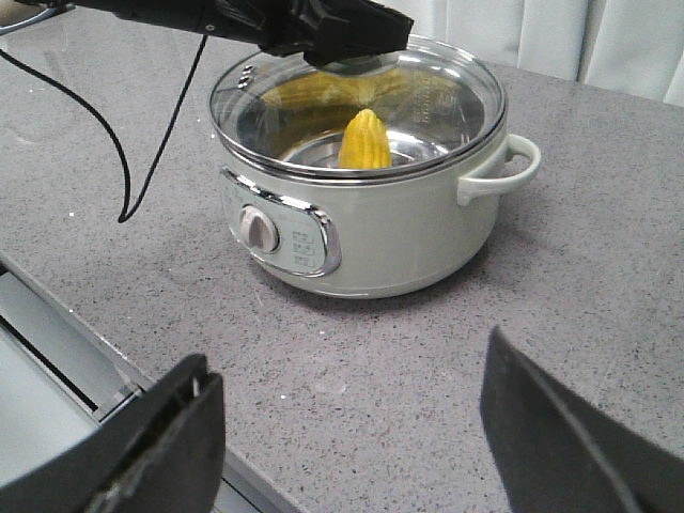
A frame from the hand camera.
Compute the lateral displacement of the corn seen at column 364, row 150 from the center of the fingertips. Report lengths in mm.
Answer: 17 millimeters to the right.
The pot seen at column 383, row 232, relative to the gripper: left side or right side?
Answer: Right.
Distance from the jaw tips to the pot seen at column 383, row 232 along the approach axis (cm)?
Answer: 25.8 centimeters.
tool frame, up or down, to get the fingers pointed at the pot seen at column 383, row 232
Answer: Down.
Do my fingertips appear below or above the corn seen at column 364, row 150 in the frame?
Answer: Below.
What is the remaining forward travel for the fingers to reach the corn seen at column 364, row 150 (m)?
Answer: 0.360 meters.
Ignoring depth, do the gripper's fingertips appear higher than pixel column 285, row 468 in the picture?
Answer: Yes.
